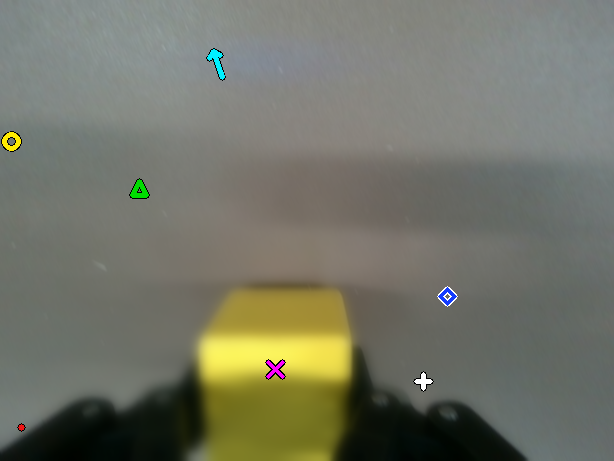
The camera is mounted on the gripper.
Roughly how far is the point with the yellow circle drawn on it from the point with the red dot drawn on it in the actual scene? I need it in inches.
Around 6.3 inches.
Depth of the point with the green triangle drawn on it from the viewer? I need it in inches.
Around 6.5 inches.
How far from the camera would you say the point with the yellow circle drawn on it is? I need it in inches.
Around 6.3 inches.
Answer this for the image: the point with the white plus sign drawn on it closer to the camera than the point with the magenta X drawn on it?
No.
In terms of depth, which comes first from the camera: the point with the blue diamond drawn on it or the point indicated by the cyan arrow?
The point indicated by the cyan arrow.
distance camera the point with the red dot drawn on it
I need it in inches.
Around 8.2 inches.
